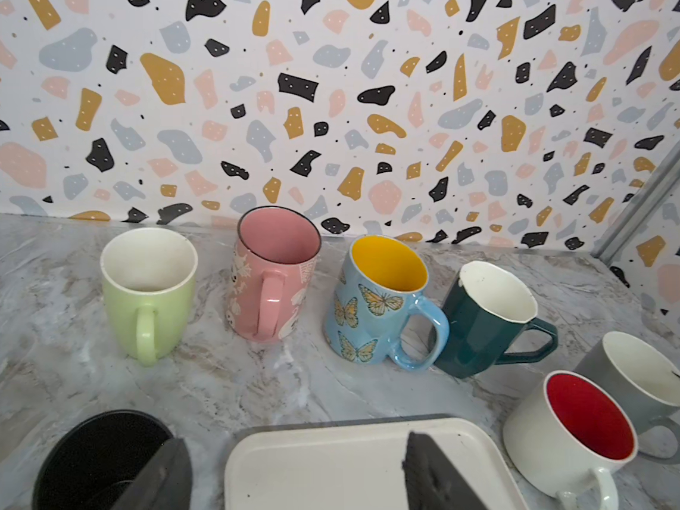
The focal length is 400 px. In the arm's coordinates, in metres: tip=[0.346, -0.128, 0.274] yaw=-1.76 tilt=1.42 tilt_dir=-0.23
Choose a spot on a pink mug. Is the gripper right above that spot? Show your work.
Pink mug: at (280, 240)
Going straight down, the gripper lands: below the image
Error right in the image ~ 0.022 m
Error up in the image ~ 0.310 m
Image right, in the arm's axes = (cos(yaw), sin(yaw)) = (cos(-1.76), sin(-1.76)) = (-0.188, -0.982)
Image up, in the arm's axes = (-sin(yaw), cos(yaw)) = (0.982, -0.188)
Move = error right * image right + error up * image up = 0.022 * (-0.188, -0.982) + 0.310 * (0.982, -0.188) = (0.300, -0.080) m
Target = tip + move = (0.346, -0.128) + (0.300, -0.080) = (0.646, -0.208) m
Distance to move = sqrt(0.300**2 + (-0.080)**2) = 0.310 m
Lined up (within 0.02 m)? 0.310 >= 0.02, so no
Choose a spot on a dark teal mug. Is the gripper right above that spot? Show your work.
Dark teal mug: at (475, 345)
Going straight down, the gripper lands: below the image
Error right in the image ~ 0.239 m
Error up in the image ~ 0.231 m
Image right, in the arm's axes = (cos(yaw), sin(yaw)) = (cos(-1.76), sin(-1.76)) = (-0.188, -0.982)
Image up, in the arm's axes = (-sin(yaw), cos(yaw)) = (0.982, -0.188)
Move = error right * image right + error up * image up = 0.239 * (-0.188, -0.982) + 0.231 * (0.982, -0.188) = (0.182, -0.278) m
Target = tip + move = (0.346, -0.128) + (0.182, -0.278) = (0.528, -0.406) m
Distance to move = sqrt(0.182**2 + (-0.278)**2) = 0.332 m
Lined up (within 0.02 m)? 0.332 >= 0.02, so no
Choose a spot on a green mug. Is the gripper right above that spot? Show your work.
Green mug: at (149, 258)
Going straight down, the gripper lands: below the image
Error right in the image ~ -0.106 m
Error up in the image ~ 0.264 m
Image right, in the arm's axes = (cos(yaw), sin(yaw)) = (cos(-1.76), sin(-1.76)) = (-0.188, -0.982)
Image up, in the arm's axes = (-sin(yaw), cos(yaw)) = (0.982, -0.188)
Move = error right * image right + error up * image up = -0.106 * (-0.188, -0.982) + 0.264 * (0.982, -0.188) = (0.279, 0.054) m
Target = tip + move = (0.346, -0.128) + (0.279, 0.054) = (0.625, -0.074) m
Distance to move = sqrt(0.279**2 + 0.054**2) = 0.284 m
Lined up (within 0.02 m)? 0.284 >= 0.02, so no
